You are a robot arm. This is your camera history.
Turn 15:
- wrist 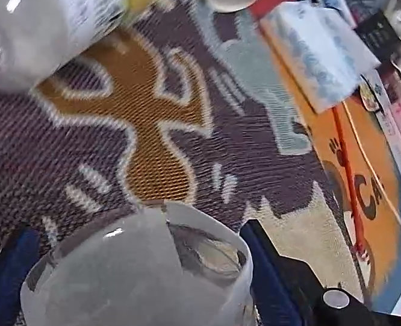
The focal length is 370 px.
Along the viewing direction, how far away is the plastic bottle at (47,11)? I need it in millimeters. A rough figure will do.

Approximately 144mm.

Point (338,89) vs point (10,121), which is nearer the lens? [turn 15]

Point (10,121).

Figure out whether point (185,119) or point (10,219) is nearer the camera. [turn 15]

Point (10,219).

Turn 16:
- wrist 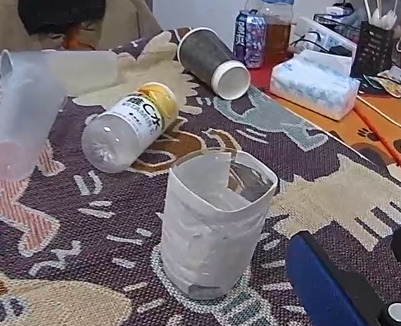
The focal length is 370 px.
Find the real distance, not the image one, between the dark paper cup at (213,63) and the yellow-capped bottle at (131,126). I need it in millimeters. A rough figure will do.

Approximately 248mm.

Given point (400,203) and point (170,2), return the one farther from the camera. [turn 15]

Point (400,203).

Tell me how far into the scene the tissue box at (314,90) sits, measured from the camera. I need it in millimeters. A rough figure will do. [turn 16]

Approximately 579mm.

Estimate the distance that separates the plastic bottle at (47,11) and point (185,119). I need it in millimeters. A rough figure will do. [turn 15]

Approximately 136mm.

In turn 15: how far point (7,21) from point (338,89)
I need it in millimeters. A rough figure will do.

Approximately 375mm.

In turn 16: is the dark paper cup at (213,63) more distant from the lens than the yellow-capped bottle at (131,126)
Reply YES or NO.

YES.

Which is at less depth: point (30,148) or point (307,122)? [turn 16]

Point (30,148).

